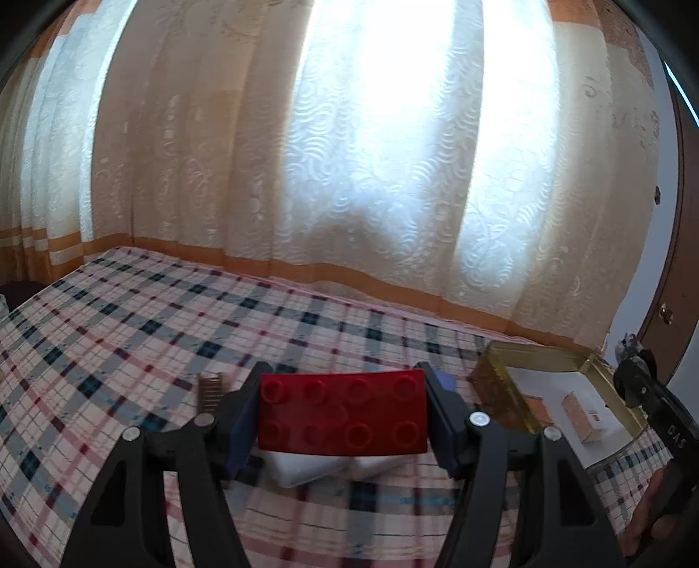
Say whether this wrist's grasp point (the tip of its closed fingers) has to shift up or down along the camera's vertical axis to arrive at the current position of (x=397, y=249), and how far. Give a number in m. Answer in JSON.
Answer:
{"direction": "up", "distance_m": 0.107}

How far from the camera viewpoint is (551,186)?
28.1 cm

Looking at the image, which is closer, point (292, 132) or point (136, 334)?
point (136, 334)

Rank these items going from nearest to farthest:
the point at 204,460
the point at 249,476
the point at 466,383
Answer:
the point at 204,460 → the point at 249,476 → the point at 466,383

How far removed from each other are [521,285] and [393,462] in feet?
1.171

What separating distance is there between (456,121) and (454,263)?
21.0cm

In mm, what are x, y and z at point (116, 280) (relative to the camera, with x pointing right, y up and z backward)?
(-343, 28, -299)

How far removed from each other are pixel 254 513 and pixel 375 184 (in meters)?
0.400

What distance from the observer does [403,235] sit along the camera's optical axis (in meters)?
0.365

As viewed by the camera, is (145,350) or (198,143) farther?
(198,143)

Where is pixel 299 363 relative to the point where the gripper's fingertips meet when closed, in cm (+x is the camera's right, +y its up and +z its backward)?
(-4.3, -3.0, -13.2)

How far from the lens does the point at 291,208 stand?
353 mm

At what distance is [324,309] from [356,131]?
0.261m

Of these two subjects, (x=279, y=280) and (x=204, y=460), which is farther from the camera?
(x=279, y=280)

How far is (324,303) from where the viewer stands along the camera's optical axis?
0.379 m

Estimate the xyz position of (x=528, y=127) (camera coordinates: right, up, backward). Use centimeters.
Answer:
(26.3, 24.2, -24.9)

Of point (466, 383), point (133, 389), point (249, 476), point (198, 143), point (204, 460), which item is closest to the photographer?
point (204, 460)

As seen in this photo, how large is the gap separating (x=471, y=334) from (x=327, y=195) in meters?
0.301

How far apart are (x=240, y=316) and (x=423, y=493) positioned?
0.269 m

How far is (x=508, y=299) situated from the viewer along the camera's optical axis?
0.384m

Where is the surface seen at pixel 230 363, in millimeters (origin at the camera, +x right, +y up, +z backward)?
(-107, -62, -236)

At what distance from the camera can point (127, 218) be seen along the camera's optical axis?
1.250ft

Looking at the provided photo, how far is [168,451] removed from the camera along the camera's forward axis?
6.1 cm

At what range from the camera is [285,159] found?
0.314 m

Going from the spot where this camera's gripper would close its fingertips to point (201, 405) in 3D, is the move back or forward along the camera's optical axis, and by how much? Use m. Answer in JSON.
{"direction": "forward", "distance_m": 0.039}

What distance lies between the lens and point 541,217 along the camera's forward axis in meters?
0.306

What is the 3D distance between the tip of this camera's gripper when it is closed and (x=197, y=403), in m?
0.125
